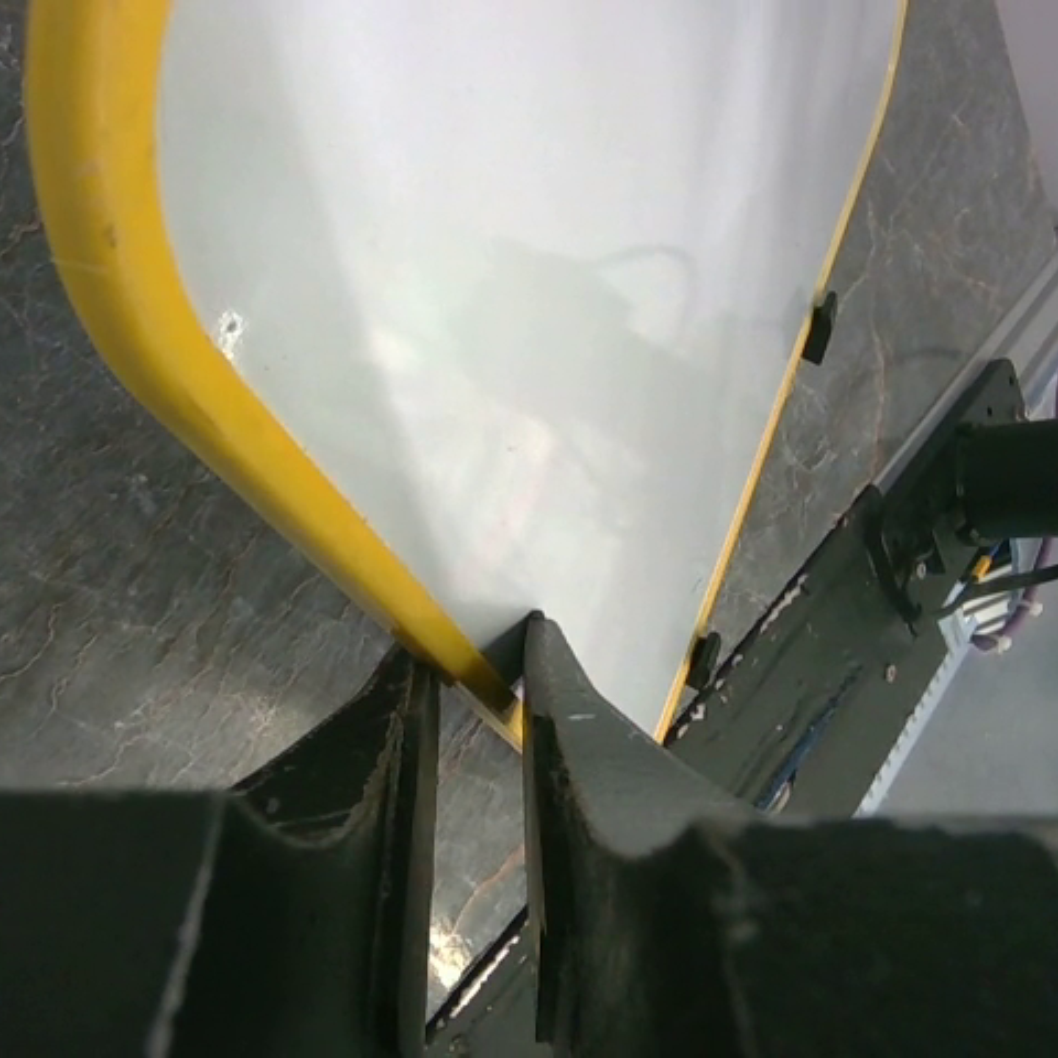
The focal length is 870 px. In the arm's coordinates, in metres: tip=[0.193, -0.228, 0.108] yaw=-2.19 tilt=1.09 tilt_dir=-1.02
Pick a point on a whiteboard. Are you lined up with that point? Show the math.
Whiteboard: pixel (505, 243)
Going straight down, the gripper lands at: (251, 632)
Offset right in the image ≈ -0.023 m (measured parallel to the ground, though from here the point appears right of the landing spot)
Offset up in the image ≈ 0.053 m
Image right, in the arm's axes = (cos(yaw), sin(yaw)) = (cos(-2.19), sin(-2.19)) = (-0.580, -0.814)
Image up, in the arm's axes = (-sin(yaw), cos(yaw)) = (0.814, -0.580)
Move = offset right * image right + offset up * image up = -0.023 * (-0.580, -0.814) + 0.053 * (0.814, -0.580) = (0.056, -0.012) m
Target = tip + move = (0.193, -0.228) + (0.056, -0.012) = (0.249, -0.240) m
Length of the move = sqrt(0.056^2 + (-0.012)^2) = 0.057 m
Lined up (within 0.02 m)? 0.057 >= 0.02, so no
